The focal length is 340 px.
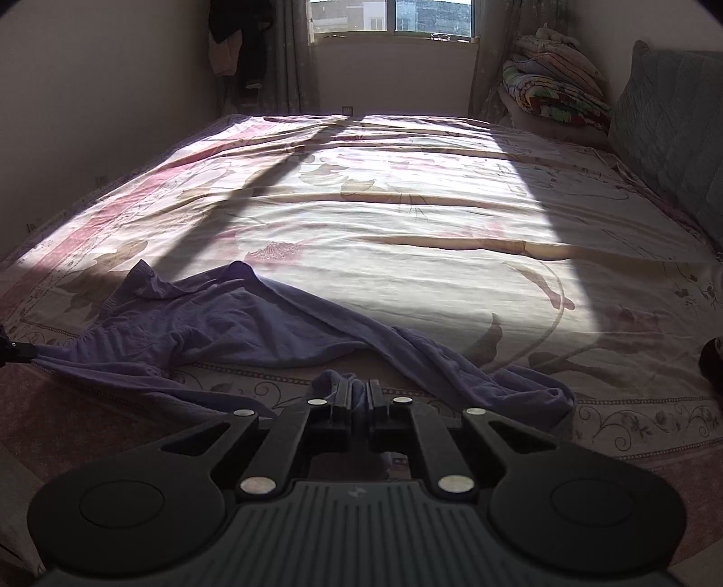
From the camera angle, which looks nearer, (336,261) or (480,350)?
(480,350)

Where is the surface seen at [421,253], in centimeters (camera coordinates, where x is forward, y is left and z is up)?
(47.2, -9.4, 7.6)

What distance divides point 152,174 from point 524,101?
1742 mm

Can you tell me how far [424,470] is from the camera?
2.53 inches

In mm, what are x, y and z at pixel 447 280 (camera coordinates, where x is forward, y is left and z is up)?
(426, -119, 35)

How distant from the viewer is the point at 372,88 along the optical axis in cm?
212.6

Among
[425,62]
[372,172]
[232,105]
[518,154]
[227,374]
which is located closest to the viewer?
[227,374]

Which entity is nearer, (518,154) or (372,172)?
(372,172)

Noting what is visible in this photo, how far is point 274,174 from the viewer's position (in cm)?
76.2

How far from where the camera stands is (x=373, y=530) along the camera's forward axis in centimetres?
4.6

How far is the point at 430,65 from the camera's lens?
1933 millimetres

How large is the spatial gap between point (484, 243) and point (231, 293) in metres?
0.373

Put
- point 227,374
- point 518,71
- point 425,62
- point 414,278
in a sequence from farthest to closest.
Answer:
point 425,62 > point 518,71 > point 414,278 > point 227,374

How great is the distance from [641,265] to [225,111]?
2.742m

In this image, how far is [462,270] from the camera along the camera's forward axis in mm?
442

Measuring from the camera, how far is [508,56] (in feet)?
5.472

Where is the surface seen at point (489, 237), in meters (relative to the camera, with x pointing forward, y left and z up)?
(0.513, -0.218, 0.114)

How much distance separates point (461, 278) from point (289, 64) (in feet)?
7.883

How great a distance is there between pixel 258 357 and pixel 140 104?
2116 mm

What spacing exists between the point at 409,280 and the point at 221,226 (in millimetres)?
349

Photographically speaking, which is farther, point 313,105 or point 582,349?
point 313,105

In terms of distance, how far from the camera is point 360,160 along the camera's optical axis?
82.4 centimetres

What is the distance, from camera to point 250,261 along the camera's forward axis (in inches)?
18.19
